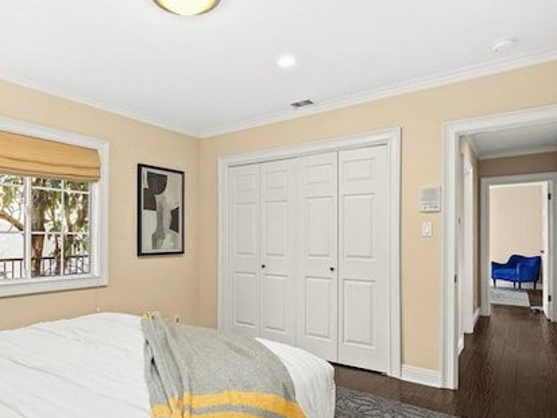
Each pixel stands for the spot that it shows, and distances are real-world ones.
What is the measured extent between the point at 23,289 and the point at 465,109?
3.76 metres

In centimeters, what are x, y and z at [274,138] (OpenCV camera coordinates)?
(-7, -74, 433)

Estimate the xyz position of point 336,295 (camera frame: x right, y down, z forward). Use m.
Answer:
(0.53, 0.84, 3.90)

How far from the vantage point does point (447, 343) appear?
3.34m

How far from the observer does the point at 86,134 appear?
11.7 feet

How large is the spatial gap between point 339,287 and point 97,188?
2471mm

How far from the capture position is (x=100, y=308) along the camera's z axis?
3541 millimetres

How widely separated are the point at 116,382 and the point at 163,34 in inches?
83.3

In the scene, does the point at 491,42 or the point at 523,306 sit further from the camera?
the point at 523,306

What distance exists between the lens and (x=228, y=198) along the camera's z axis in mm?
4636

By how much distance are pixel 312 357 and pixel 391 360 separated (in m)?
1.99

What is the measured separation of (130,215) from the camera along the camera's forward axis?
3918 millimetres

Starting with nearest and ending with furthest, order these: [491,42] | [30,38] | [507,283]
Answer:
1. [30,38]
2. [491,42]
3. [507,283]

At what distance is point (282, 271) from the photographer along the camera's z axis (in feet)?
14.0

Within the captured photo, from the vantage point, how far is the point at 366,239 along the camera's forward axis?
3.78 m

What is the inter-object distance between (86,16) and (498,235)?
10252 mm

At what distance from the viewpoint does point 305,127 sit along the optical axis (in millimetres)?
4145

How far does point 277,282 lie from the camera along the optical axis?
429 centimetres

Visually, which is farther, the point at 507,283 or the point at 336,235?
the point at 507,283

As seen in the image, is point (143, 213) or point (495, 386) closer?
point (495, 386)

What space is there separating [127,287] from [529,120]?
11.8ft

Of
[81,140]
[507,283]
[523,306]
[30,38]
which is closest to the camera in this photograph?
[30,38]

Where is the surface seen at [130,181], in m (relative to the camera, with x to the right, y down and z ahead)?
(-1.51, -0.28, 3.94)
